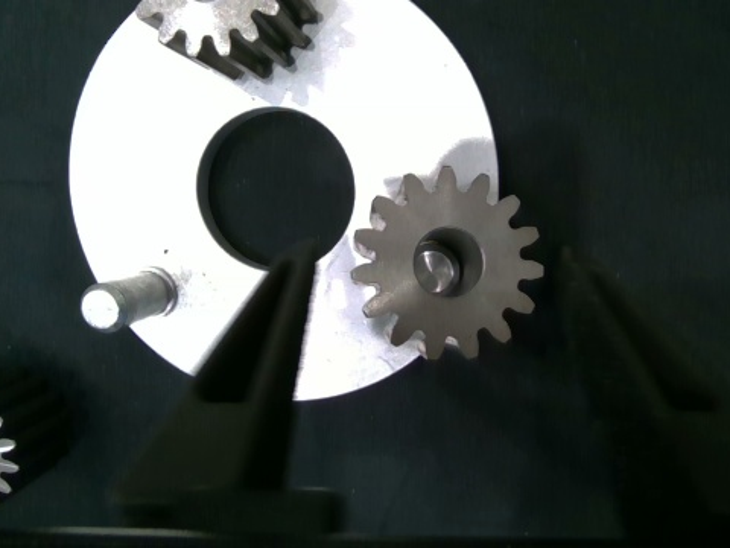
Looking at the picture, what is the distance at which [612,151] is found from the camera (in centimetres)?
14.5

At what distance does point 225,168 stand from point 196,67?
0.031m

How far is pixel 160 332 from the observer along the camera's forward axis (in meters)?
0.171

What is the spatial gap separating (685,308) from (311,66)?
0.454 ft

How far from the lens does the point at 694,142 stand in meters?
0.142

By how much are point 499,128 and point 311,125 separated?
0.193ft

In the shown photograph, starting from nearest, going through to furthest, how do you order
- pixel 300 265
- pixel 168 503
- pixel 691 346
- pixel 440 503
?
pixel 168 503, pixel 300 265, pixel 691 346, pixel 440 503

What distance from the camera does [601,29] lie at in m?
0.140

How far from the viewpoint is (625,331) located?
0.093 meters

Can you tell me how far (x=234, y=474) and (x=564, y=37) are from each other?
0.474 feet

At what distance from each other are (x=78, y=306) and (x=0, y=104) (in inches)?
2.84

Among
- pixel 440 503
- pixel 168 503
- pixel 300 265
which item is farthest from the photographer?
pixel 440 503

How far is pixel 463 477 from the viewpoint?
169 millimetres

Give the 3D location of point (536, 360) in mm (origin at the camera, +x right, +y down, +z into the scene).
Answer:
(56, 28, 159)

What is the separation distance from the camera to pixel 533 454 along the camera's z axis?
164 mm

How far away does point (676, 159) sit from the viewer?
0.143m

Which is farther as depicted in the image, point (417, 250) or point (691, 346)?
point (691, 346)

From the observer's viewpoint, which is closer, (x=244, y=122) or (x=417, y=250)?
(x=417, y=250)

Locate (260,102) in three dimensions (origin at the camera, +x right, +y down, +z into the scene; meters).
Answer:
(-0.032, -0.052, 0.153)

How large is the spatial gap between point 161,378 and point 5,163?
0.091 metres

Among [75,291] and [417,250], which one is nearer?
[417,250]

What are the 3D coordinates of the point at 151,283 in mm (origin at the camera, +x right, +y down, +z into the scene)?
(-66, 3, 157)

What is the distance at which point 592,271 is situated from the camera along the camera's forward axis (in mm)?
114
